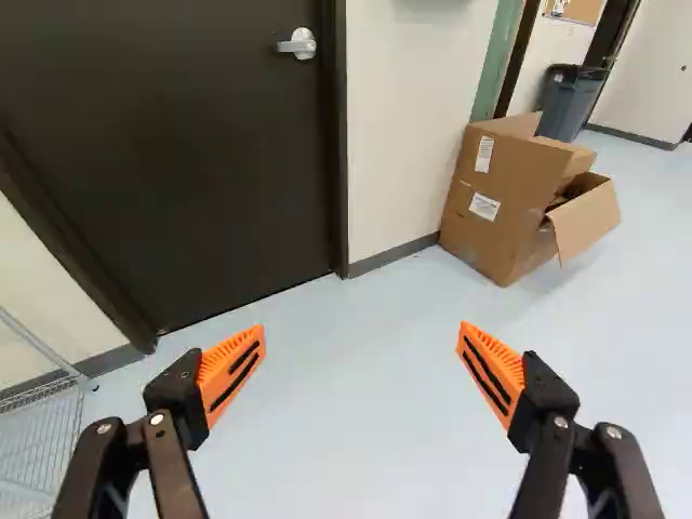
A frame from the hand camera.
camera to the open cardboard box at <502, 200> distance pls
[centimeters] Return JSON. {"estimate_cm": 117.8}
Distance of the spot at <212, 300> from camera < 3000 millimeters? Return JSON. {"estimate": true}
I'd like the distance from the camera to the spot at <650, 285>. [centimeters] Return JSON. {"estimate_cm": 135.4}
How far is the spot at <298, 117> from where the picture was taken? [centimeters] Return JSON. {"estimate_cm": 92.6}
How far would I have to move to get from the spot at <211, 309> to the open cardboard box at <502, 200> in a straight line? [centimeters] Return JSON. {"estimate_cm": 144.2}
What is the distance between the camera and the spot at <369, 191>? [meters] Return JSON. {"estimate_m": 1.177}
